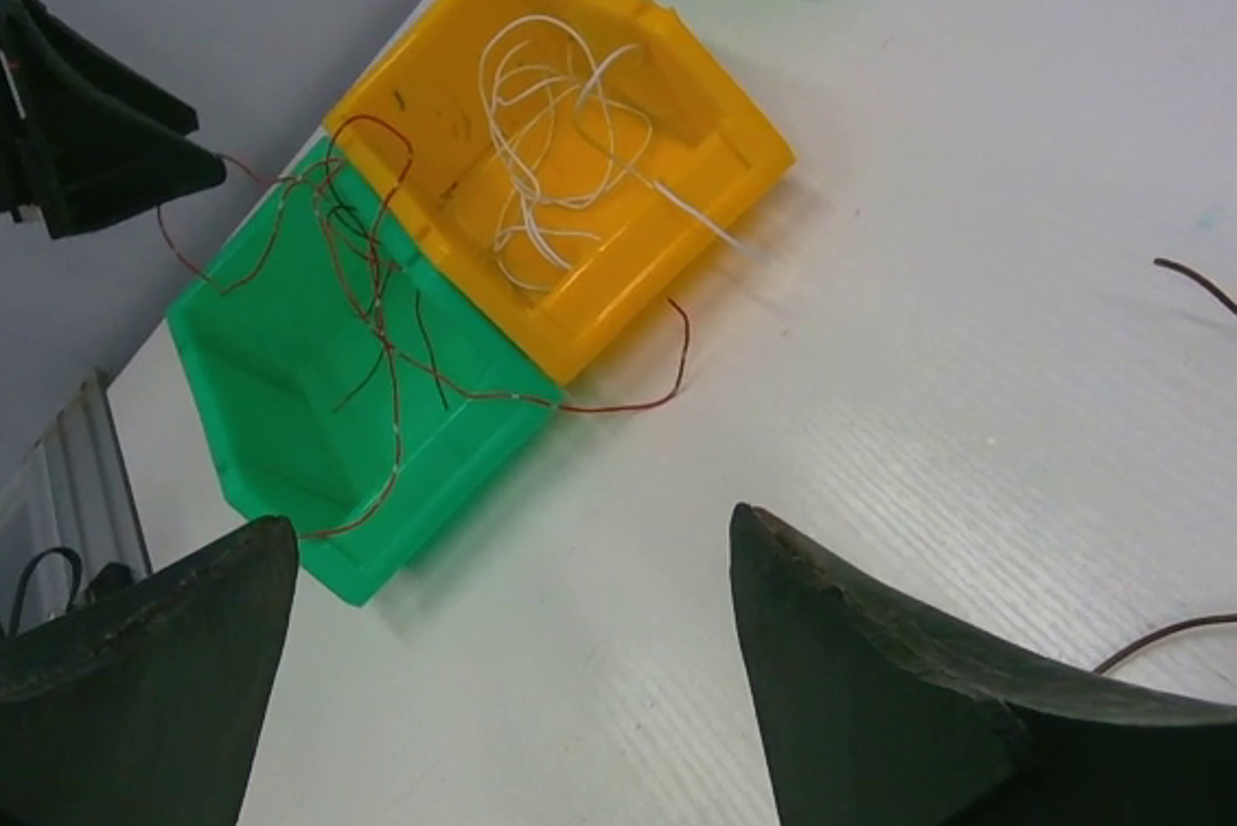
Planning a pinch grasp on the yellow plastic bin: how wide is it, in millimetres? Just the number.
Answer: 120
